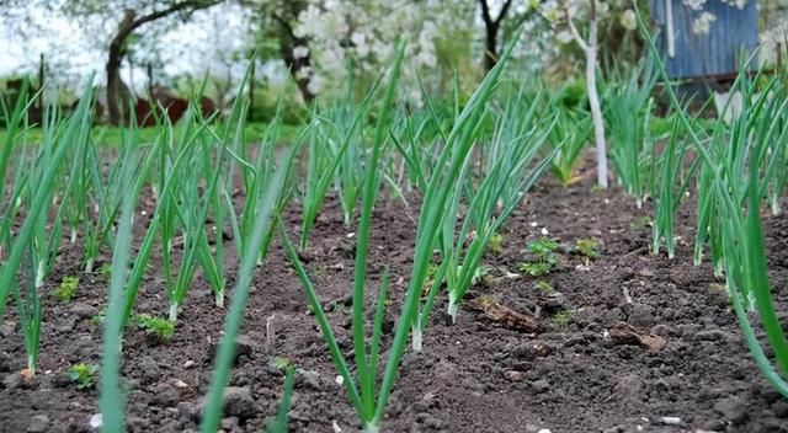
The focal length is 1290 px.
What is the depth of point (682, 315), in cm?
155.9
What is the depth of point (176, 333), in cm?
152.3
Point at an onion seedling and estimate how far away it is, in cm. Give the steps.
Pixel: (494, 196)
Endpoints: (450, 314), (533, 107)
Span in the image = √((533 - 450)² + (314 - 107)²) = 223 px
Physical span ≈ 30.4 cm
Distance from the camera = focal length × physical span / span in the image = 1290 × 30.4 / 223 = 175.9 cm
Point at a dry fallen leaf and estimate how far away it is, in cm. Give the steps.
Pixel: (505, 315)
Endpoints: (473, 300), (538, 330)
Span in the image = √((538 - 473)² + (330 - 300)²) = 72 px
Physical span ≈ 8.6 cm
Distance from the camera = focal length × physical span / span in the image = 1290 × 8.6 / 72 = 154.1 cm
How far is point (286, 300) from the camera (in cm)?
165.7
